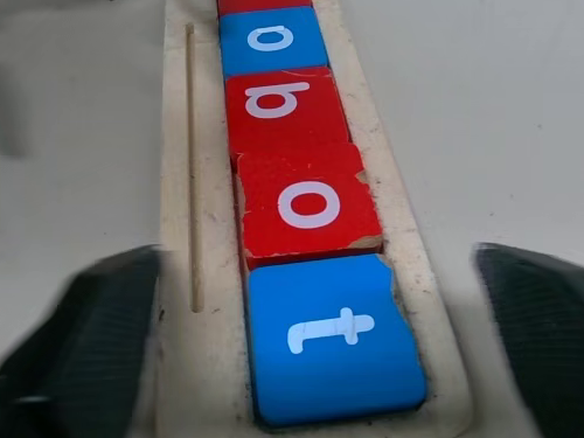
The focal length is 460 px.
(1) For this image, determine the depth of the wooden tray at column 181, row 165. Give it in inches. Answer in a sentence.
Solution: The wooden tray at column 181, row 165 sits about 4.8 in away.
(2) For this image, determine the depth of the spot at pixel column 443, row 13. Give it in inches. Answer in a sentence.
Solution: The spot at pixel column 443, row 13 sits about 6.4 in away.
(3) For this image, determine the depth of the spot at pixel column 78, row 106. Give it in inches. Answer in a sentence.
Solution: The spot at pixel column 78, row 106 sits about 5.5 in away.
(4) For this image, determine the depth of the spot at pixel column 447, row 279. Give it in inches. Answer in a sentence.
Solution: The spot at pixel column 447, row 279 sits about 4.1 in away.
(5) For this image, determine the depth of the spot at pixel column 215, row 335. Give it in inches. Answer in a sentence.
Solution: The spot at pixel column 215, row 335 sits about 3.8 in away.
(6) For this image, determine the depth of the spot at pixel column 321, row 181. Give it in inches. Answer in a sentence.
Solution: The spot at pixel column 321, row 181 sits about 4.3 in away.
